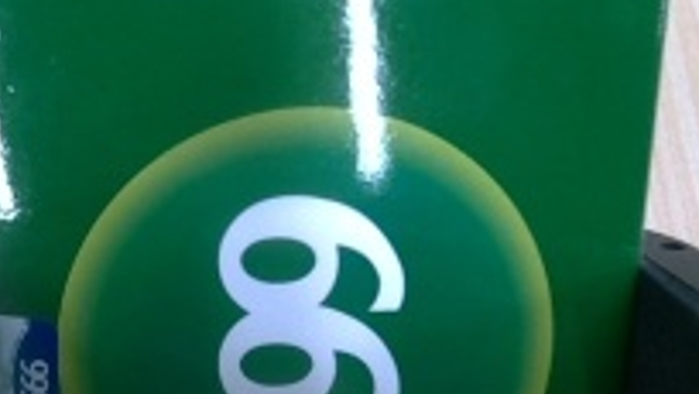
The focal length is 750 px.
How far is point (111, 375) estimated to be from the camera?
78 mm

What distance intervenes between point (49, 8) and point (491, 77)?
0.147 feet

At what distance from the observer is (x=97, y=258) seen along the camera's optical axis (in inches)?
2.97

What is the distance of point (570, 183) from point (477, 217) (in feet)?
0.033

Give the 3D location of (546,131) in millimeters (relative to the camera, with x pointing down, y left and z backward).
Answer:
(-7, -19, -80)

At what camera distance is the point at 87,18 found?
0.235ft

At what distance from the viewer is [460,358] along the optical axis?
82 mm

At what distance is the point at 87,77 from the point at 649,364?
6.6 centimetres

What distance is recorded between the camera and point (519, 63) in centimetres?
7.8

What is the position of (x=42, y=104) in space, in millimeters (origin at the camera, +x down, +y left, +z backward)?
(-10, 31, -73)

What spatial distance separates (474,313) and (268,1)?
0.039 metres

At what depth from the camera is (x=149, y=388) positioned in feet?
0.257

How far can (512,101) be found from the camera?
79 mm

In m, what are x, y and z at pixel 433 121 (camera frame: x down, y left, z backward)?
(-0.008, -0.008, -0.078)

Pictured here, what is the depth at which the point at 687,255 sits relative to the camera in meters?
0.091

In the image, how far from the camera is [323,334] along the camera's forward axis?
0.261 ft

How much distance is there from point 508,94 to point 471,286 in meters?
0.020

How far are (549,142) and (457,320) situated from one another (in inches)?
0.81
